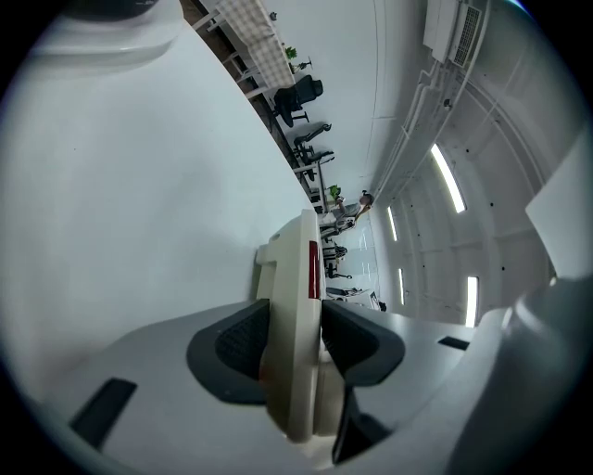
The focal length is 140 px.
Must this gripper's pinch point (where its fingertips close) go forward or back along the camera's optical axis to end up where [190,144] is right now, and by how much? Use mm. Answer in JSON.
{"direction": "back", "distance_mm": 32}

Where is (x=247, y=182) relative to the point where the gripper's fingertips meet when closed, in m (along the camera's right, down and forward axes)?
(-0.065, -0.116, 0.042)

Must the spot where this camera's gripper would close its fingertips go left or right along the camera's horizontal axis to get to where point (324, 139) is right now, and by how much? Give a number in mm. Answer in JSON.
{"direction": "right", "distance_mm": 682}

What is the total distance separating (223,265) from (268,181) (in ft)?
0.479

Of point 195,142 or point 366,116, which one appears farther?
point 366,116

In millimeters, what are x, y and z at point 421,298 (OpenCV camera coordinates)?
(4357, 2194, 3688)

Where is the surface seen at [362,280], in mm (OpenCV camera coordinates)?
(2497, 1700, 4858)

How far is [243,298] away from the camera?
12.3 cm

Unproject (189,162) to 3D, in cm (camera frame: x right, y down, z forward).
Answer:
(-7.7, -5.2, 7.9)

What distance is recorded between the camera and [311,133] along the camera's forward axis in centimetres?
276.4

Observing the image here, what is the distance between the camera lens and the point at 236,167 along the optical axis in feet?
0.434

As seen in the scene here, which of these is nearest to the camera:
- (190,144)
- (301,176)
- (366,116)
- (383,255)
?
(190,144)

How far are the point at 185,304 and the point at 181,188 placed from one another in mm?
75

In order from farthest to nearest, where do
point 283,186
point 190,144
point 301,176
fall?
point 301,176 > point 283,186 > point 190,144

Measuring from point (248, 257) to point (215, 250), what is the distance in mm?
44

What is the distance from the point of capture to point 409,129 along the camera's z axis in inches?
79.65

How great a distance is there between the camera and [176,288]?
6.5 centimetres

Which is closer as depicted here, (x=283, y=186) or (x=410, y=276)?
(x=283, y=186)

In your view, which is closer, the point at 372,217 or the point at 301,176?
the point at 301,176

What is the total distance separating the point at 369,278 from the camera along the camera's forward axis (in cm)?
480.1

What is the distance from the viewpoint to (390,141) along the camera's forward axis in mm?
2947

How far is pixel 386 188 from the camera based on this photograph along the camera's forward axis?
14.763ft

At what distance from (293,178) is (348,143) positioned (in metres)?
3.830

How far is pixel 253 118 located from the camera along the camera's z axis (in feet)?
0.545

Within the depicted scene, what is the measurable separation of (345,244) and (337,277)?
131.2 centimetres

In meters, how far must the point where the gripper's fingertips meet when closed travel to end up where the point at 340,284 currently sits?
5.504

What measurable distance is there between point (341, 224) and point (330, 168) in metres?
2.525
